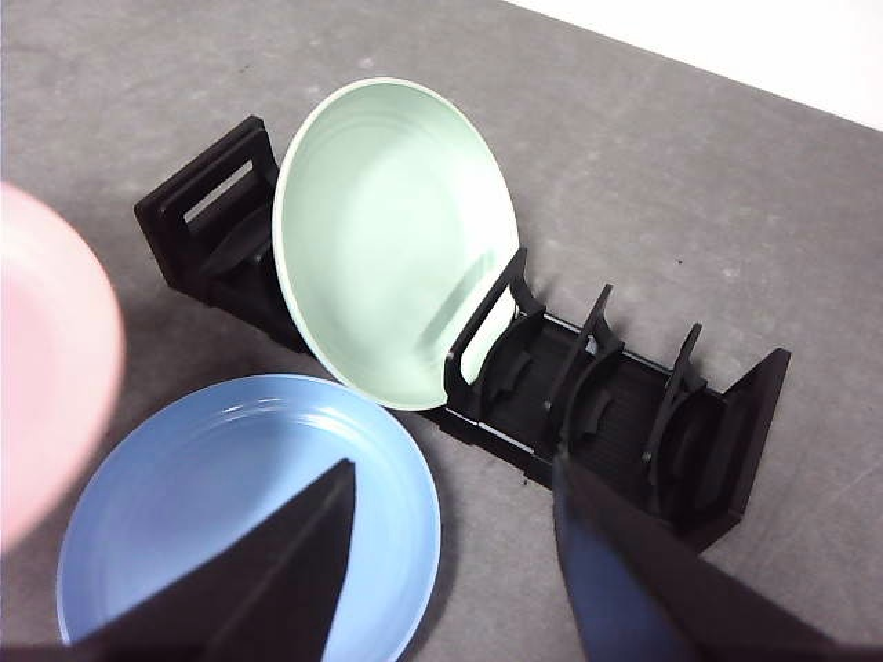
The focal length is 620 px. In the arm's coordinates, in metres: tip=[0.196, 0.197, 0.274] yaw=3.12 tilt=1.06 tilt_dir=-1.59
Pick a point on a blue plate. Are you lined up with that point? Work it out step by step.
Blue plate: pixel (213, 462)
Where the gripper would land if it went straight down: below the image
Gap right in the image: about -0.147 m
Gap up in the image: about 0.122 m
Image right, in the arm's axes = (cos(yaw), sin(yaw)) = (cos(3.12), sin(3.12)) = (-1.000, 0.022)
Image up, in the arm's axes = (-sin(yaw), cos(yaw)) = (-0.022, -1.000)
Move = gap right * image right + gap up * image up = -0.147 * (-1.000, 0.022) + 0.122 * (-0.022, -1.000) = (0.144, -0.125) m
New position = tip + move = (0.196, 0.197) + (0.144, -0.125) = (0.340, 0.072) m
Length of the move = sqrt(0.144^2 + (-0.125)^2) = 0.191 m
Lined up (within 0.02 m)? 0.191 >= 0.02, so no
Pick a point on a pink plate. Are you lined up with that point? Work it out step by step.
Pink plate: pixel (62, 323)
Where the gripper would land if it went straight down: below the image
Gap right in the image: about -0.183 m
Gap up in the image: about 0.130 m
Image right, in the arm's axes = (cos(yaw), sin(yaw)) = (cos(3.12), sin(3.12)) = (-1.000, 0.022)
Image up, in the arm's axes = (-sin(yaw), cos(yaw)) = (-0.022, -1.000)
Move = gap right * image right + gap up * image up = -0.183 * (-1.000, 0.022) + 0.130 * (-0.022, -1.000) = (0.180, -0.134) m
New position = tip + move = (0.196, 0.197) + (0.180, -0.134) = (0.376, 0.063) m
Length of the move = sqrt(0.180^2 + (-0.134)^2) = 0.224 m
Lined up (within 0.02 m)? 0.224 >= 0.02, so no
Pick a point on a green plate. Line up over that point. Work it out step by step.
Green plate: pixel (396, 233)
Where the gripper would land if it went straight down: below the image
Gap right in the image: about -0.038 m
Gap up in the image: about 0.250 m
Image right, in the arm's axes = (cos(yaw), sin(yaw)) = (cos(3.12), sin(3.12)) = (-1.000, 0.022)
Image up, in the arm's axes = (-sin(yaw), cos(yaw)) = (-0.022, -1.000)
Move = gap right * image right + gap up * image up = -0.038 * (-1.000, 0.022) + 0.250 * (-0.022, -1.000) = (0.033, -0.251) m
New position = tip + move = (0.196, 0.197) + (0.033, -0.251) = (0.229, -0.054) m
Length of the move = sqrt(0.033^2 + (-0.251)^2) = 0.253 m
Lined up before the move (within 0.02 m)? 0.253 >= 0.02, so no
